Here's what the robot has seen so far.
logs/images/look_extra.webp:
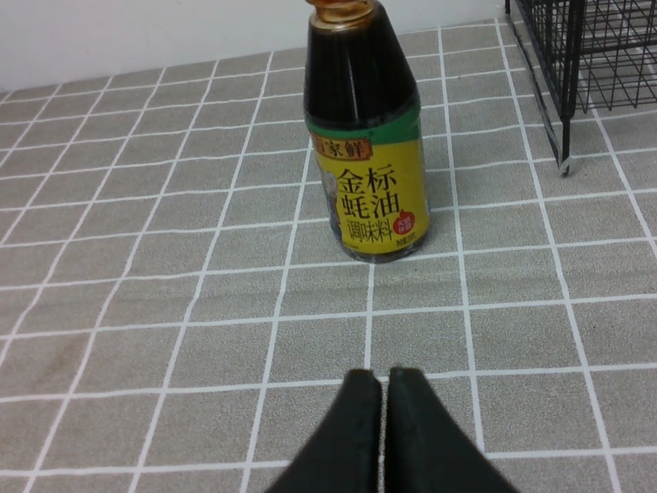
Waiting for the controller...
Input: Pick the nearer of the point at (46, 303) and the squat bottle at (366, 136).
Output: the squat bottle at (366, 136)
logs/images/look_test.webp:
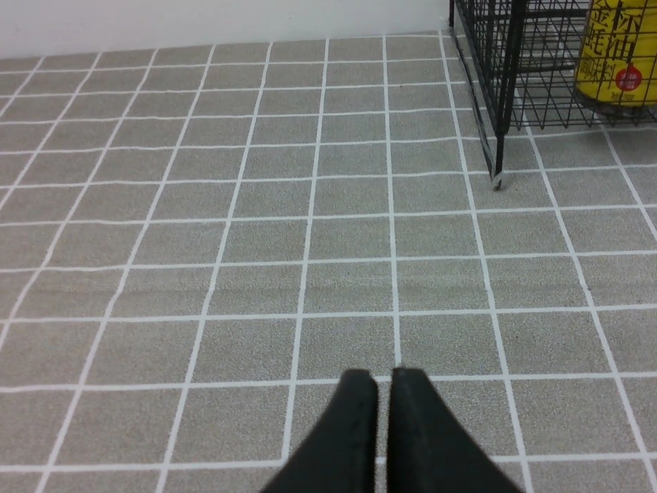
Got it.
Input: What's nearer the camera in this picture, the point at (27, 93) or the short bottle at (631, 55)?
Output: the short bottle at (631, 55)
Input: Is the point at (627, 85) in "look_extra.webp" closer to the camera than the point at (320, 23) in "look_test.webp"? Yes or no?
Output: yes
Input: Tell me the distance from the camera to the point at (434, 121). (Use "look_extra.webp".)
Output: 44.1 centimetres
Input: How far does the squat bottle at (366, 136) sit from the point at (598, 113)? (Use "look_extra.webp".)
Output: 20.6 centimetres
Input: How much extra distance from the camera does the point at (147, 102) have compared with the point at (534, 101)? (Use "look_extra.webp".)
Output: 9.3 centimetres
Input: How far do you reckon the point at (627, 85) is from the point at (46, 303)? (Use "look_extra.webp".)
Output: 39.6 centimetres
